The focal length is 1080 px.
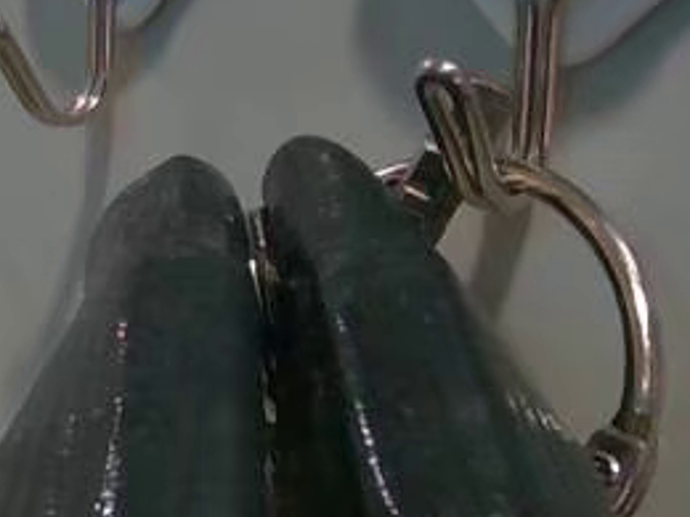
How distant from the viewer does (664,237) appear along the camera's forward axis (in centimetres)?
9.9

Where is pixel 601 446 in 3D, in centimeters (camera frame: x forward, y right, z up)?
(10.2, 2.2, -1.6)

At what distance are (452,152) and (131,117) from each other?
5.7 centimetres

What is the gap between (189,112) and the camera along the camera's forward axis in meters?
0.14

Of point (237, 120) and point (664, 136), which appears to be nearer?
point (664, 136)

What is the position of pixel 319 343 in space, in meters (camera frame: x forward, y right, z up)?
(0.075, -0.002, -0.006)

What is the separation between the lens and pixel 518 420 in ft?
0.23

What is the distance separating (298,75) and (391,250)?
4.5 cm

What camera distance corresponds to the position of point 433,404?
6.8 centimetres

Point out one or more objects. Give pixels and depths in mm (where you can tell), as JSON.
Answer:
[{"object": "hook", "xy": [532, 25], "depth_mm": 102}, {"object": "key ring", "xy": [593, 287]}]

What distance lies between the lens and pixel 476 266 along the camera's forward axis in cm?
11.2

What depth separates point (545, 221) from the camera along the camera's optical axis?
106mm

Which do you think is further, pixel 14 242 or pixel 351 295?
pixel 14 242

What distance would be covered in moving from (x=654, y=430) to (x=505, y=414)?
34 millimetres

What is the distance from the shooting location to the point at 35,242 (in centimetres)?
16.2

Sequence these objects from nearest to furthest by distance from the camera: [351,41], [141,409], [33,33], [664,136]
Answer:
[141,409] < [664,136] < [351,41] < [33,33]

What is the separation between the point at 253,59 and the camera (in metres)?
0.13

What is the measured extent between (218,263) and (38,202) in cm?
9.2
